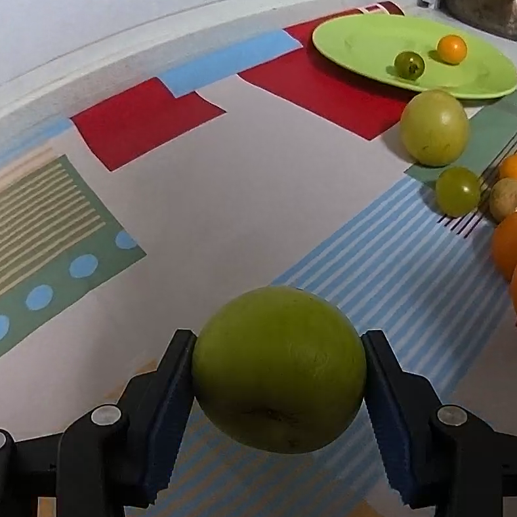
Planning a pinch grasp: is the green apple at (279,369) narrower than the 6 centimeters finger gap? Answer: yes
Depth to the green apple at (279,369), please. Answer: 9.1 centimeters
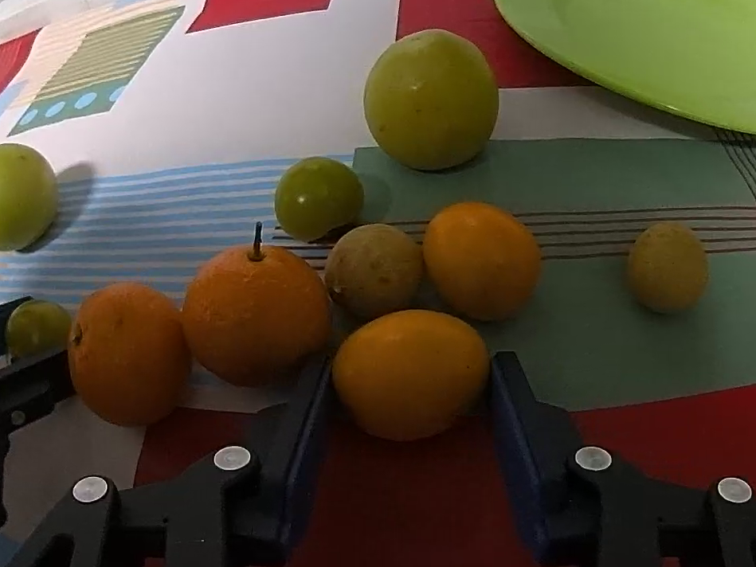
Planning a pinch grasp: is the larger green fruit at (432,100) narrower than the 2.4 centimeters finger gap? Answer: no
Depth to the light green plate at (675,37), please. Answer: 23.4 centimeters
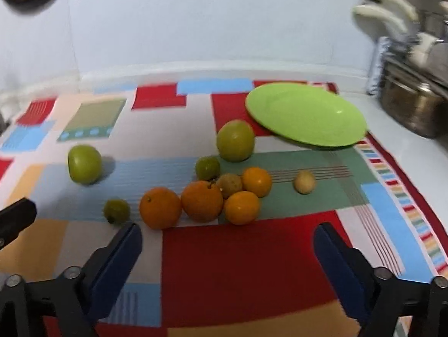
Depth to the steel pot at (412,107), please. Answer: 38.1 centimeters
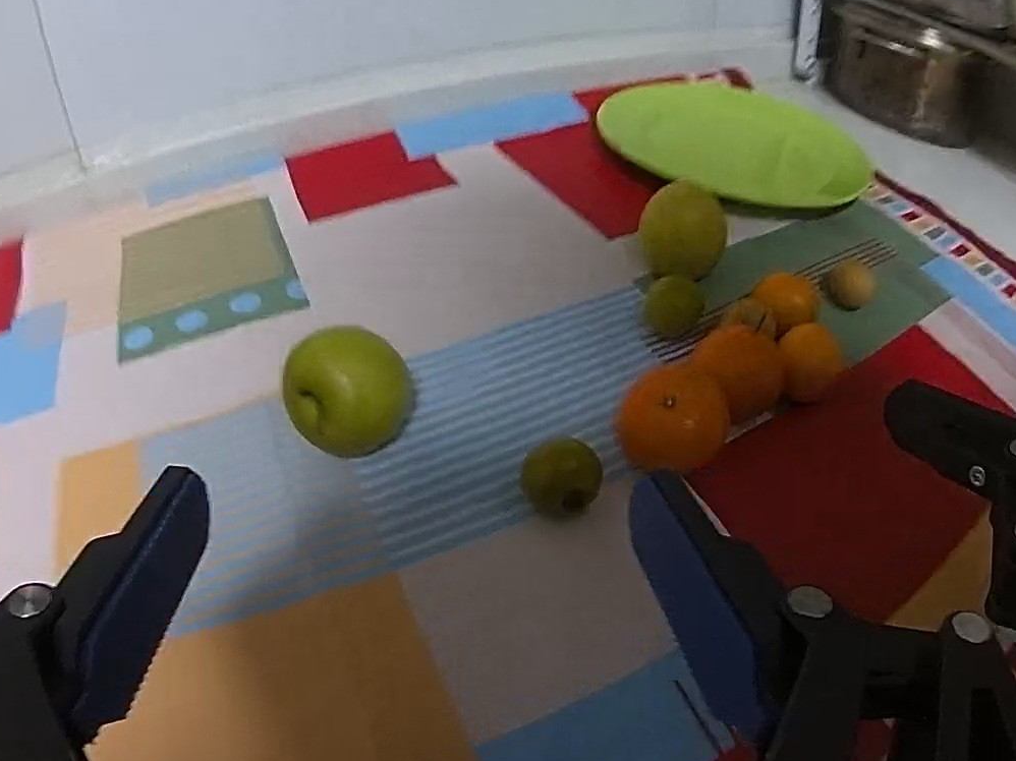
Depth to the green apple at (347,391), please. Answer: 21.8 centimeters
